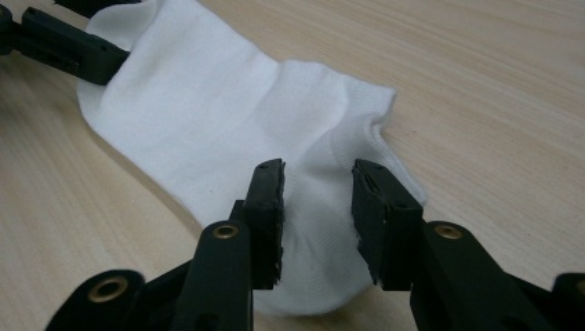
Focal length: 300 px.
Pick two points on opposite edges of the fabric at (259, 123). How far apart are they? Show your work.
Physical size ≈ 7.9 cm
Opposite edges: (178, 199), (323, 66)
Size in pixels = sqrt((323 - 178)^2 + (199 - 66)^2) = 197 px
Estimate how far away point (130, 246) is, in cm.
11.8
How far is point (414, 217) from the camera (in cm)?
6.8
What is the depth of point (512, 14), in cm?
15.7
